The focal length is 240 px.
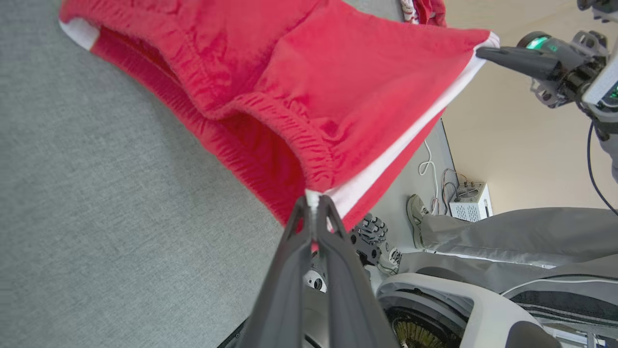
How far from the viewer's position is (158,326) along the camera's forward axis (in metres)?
0.158

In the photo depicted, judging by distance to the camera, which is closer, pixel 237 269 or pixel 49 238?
pixel 49 238

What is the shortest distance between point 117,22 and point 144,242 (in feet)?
0.440

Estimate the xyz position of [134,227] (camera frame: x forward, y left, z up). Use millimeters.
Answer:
(150, 109, -38)

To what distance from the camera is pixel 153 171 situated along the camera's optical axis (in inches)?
6.11

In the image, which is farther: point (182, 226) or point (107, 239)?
point (182, 226)

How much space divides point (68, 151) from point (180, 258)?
9.5cm

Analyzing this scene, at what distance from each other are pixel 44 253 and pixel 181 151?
0.305ft

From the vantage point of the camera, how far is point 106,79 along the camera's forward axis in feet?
0.465

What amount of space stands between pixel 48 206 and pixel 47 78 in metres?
0.072

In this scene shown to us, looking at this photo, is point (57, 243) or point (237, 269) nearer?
point (57, 243)

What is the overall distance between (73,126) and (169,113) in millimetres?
52

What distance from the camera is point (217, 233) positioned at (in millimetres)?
182

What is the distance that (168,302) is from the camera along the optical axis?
0.162 m

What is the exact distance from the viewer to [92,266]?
0.137 metres

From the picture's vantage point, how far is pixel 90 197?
5.38 inches

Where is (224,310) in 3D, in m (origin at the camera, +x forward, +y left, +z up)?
(0.187, 0.065, -0.114)

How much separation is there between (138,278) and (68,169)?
0.258 ft

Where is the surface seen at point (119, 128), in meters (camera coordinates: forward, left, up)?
(0.145, 0.116, 0.024)

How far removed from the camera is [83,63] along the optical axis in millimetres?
135

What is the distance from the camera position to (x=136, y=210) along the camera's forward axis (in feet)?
0.493
